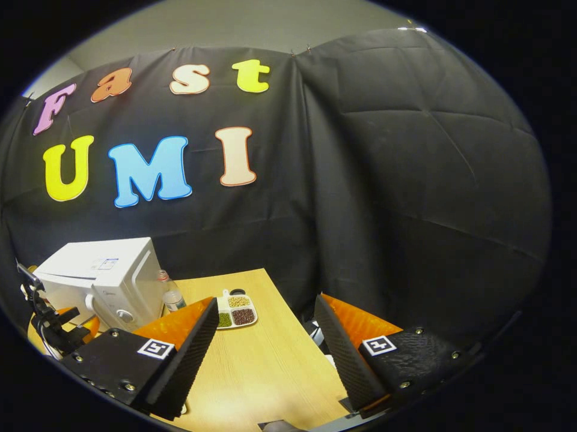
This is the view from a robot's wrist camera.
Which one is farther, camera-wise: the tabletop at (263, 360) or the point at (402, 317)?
point at (402, 317)
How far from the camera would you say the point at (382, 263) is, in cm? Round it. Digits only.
60
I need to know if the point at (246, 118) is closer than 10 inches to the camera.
nope
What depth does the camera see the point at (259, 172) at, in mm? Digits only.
825
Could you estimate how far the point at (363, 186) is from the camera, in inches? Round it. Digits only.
25
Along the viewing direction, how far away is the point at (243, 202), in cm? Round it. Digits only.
82
